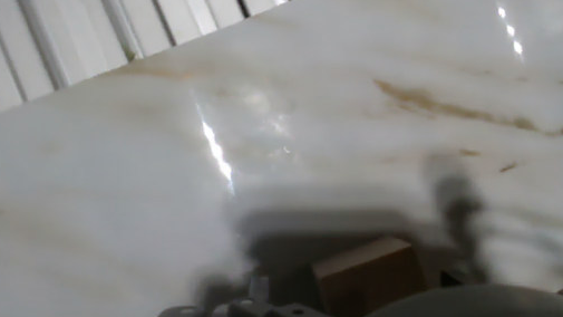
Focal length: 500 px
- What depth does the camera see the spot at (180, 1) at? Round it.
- About 12 inches
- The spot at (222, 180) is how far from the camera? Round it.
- About 11 inches
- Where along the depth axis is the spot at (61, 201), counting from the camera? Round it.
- About 11 inches
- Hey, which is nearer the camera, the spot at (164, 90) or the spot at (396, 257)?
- The spot at (396, 257)
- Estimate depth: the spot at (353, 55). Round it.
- About 12 inches
